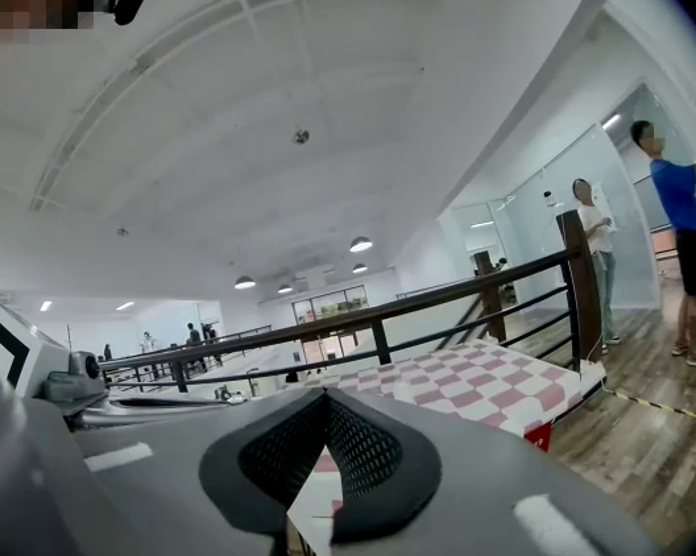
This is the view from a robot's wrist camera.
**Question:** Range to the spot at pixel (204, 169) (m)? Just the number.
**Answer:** 2.35

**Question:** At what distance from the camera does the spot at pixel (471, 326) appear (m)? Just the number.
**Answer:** 1.00

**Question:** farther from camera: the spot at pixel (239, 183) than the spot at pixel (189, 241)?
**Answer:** no

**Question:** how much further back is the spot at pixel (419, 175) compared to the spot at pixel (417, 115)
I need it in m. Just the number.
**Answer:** 0.69

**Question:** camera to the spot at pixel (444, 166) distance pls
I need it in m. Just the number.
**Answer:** 2.30

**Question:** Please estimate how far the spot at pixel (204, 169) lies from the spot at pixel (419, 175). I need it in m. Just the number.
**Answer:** 3.35

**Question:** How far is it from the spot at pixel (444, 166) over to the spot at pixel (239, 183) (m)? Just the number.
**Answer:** 3.13

